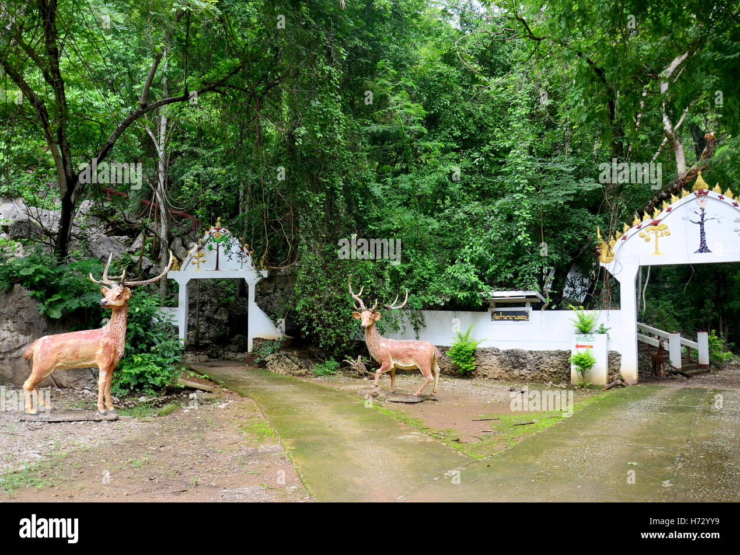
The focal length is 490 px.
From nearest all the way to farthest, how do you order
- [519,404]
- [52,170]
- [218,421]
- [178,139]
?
[218,421] → [519,404] → [52,170] → [178,139]

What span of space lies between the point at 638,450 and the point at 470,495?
2.63 metres

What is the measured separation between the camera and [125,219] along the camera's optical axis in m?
14.9

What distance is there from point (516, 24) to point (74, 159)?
34.4ft

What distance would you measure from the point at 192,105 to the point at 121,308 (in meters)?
7.87

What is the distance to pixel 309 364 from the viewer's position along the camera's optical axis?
12.2 metres

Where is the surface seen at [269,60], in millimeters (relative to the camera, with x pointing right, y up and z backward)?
(-1871, 4033, -9193)

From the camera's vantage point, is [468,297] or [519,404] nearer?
[519,404]

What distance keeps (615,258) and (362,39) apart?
8.69 meters

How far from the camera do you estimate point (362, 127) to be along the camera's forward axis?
12930 millimetres

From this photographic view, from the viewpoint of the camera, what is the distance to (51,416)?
600 centimetres

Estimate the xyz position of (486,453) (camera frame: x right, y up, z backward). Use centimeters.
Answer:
(128, -193, -544)

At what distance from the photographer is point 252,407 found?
7.56m

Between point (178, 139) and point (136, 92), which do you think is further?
point (178, 139)

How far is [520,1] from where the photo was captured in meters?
10.4

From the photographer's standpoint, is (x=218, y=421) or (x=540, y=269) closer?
(x=218, y=421)

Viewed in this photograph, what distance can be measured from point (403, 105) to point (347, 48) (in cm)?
206

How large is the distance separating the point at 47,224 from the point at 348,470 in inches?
535

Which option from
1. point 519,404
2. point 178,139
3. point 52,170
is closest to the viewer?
point 519,404

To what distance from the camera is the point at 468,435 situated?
6275mm

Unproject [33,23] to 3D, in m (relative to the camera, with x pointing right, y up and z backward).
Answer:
(-4.80, 3.63, -7.06)

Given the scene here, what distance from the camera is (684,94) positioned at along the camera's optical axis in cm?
511

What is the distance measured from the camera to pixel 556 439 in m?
6.06
